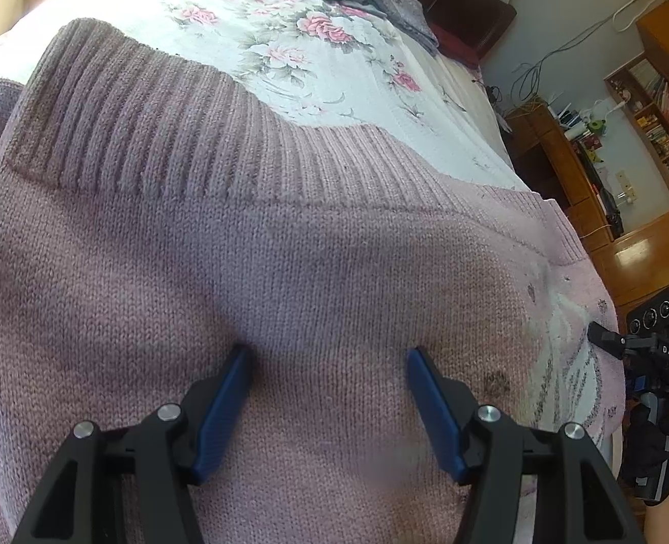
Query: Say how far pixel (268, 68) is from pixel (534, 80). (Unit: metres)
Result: 2.19 metres
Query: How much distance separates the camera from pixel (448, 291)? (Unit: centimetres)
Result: 13 centimetres
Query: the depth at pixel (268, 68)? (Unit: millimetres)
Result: 446 millimetres
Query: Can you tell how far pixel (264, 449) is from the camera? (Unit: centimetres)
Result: 10 centimetres
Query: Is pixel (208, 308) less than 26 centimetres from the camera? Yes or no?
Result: yes
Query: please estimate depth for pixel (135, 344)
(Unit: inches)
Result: 3 inches
